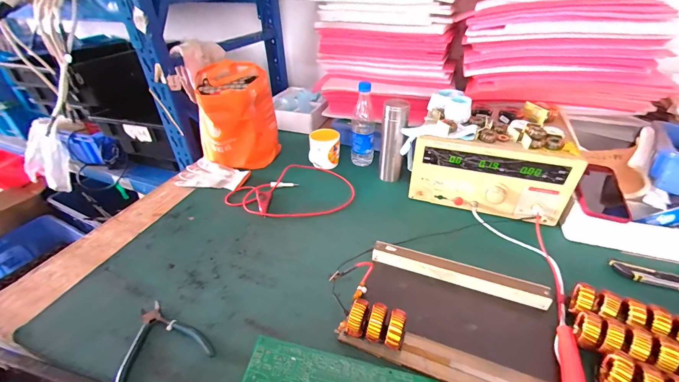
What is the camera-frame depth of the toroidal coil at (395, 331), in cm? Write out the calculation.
Edges: (400, 309), (391, 348)
Actual span parallel to the image plane: about 5.7 cm
Span in the image = sqrt((400 - 391)^2 + (348 - 309)^2) = 40 px
Focal length: about 310 px
Depth = focal length * actual span / span in the image = 310 * 5.7 / 40 = 44.2 cm
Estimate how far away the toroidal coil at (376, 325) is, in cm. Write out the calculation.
Edges: (381, 303), (372, 341)
Actual span parallel to the image plane: about 5.9 cm
Span in the image = sqrt((381 - 372)^2 + (341 - 303)^2) = 39 px
Depth = focal length * actual span / span in the image = 310 * 5.9 / 39 = 46.9 cm
